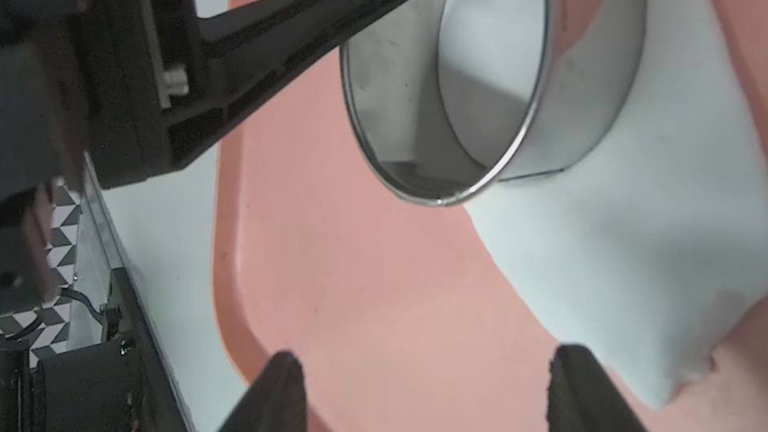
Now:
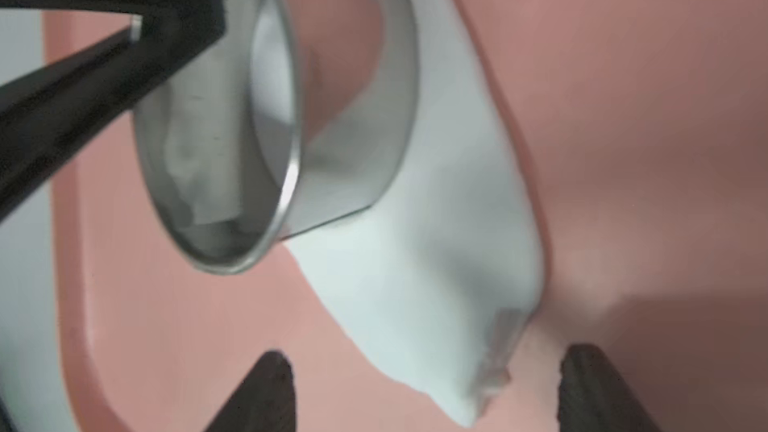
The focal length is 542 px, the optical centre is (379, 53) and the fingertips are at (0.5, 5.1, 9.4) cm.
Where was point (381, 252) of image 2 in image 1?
[573, 217]
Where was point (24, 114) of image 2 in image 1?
[256, 35]
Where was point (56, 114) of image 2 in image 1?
[283, 39]
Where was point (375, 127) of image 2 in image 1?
[583, 89]
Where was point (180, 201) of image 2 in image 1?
[366, 138]
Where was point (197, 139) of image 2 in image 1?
[389, 83]
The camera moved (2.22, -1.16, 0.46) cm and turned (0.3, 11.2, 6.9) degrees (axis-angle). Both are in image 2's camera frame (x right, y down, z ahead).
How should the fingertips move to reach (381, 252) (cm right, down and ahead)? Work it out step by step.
Same point in image 1: (573, 217)
Lens distortion: small
Without the rotation = (573, 217) rotated by (-0.3, -11.2, -6.9) degrees = (478, 195)
Shift in x = 478 - 381 = 97 px
Pixels from centre = 478 - 379 = 99 px
Depth = (focal length * move right - pixels from centre * move ahead) / shift = (542 * 2.22 - 99 * 0.46) / 97 = (1203.24 - 45.54) / 97 = 1157.7 / 97 = 11.9 cm
Right of the camera ~ 0.0 cm
Down from the camera ~ 4.1 cm
From the fingertips = (right, down, depth) - fingertips = (0.0, 4.1, 11.9) - (0.5, 5.1, 9.4) = (-0.5, -1.0, 2.5) cm
Is that point where the fingertips would close? no
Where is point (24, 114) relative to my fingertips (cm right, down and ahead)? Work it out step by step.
Same point in image 1: (256, 35)
Lens distortion: small
Without the rotation = (256, 35) rotated by (-0.3, -11.2, -6.9) degrees = (137, 59)
Shift in x = 137 - 24 = 113 px
Pixels from centre = 137 - 379 = -242 px
Depth = (focal length * move right - pixels from centre * move ahead) / shift = (542 * 2.22 - (-242) * 0.46) / 113 = (1203.24 - (-111.32)) / 113 = 1314.56 / 113 = 11.6 cm
Right of the camera = (x - centre x) * depth / focal length = (24 - 379) * 11.6 / 542 = -7.6 cm
Down from the camera = (y - centre y) * depth / focal length = (114 - 53) * 11.6 / 542 = 1.3 cm
From the fingertips = (right, down, depth) - fingertips = (-7.6, 1.3, 11.6) - (0.5, 5.1, 9.4) = (-8.1, -3.8, 2.2) cm
Is that point where the fingertips would close? no
